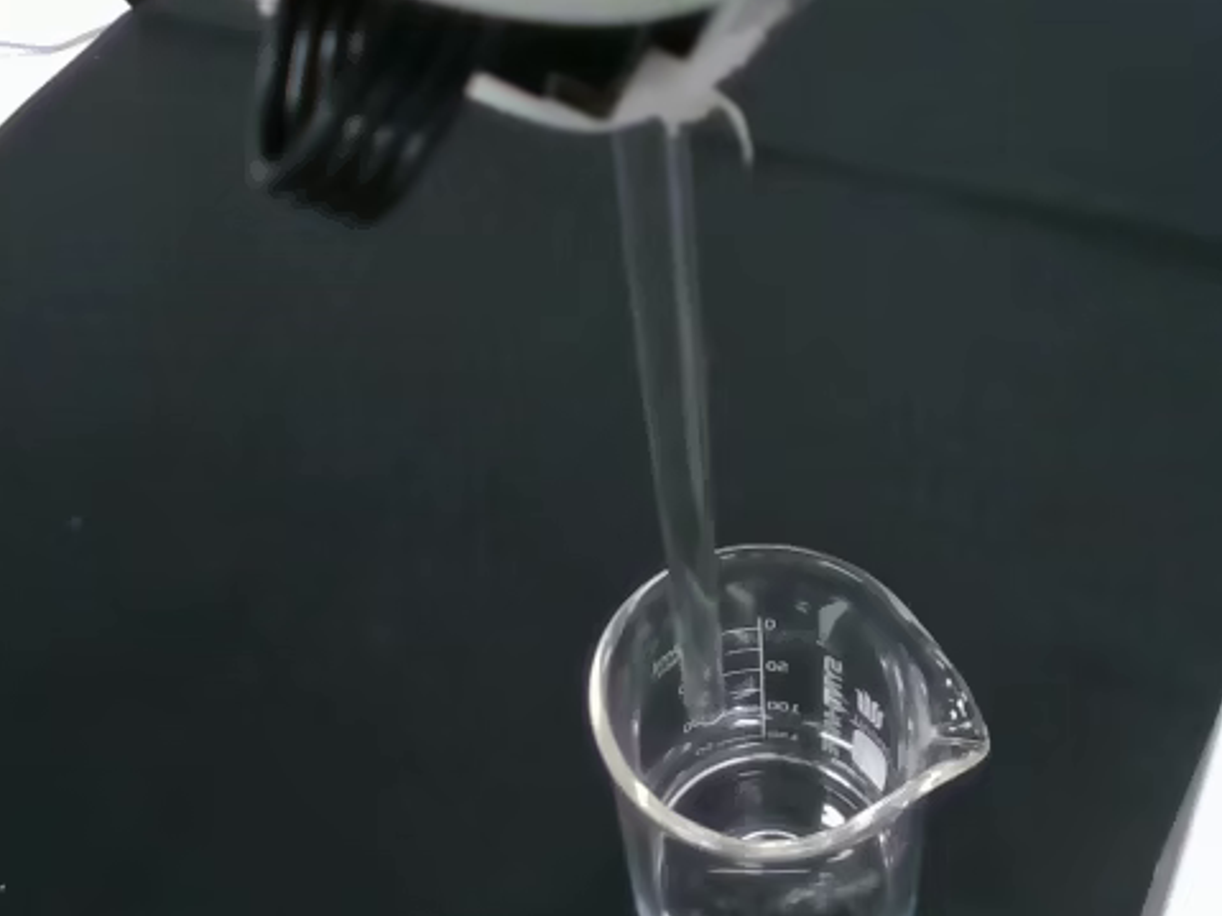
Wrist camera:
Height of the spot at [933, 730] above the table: 8.6 centimeters.
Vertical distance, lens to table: 36.2 centimeters.
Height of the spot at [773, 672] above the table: 5.5 centimeters.
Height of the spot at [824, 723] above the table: 3.8 centimeters.
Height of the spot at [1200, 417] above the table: 0.0 centimeters.
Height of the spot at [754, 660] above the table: 6.0 centimeters.
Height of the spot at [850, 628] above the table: 8.1 centimeters.
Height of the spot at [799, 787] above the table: 1.7 centimeters.
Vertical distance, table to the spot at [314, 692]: 0.0 centimeters.
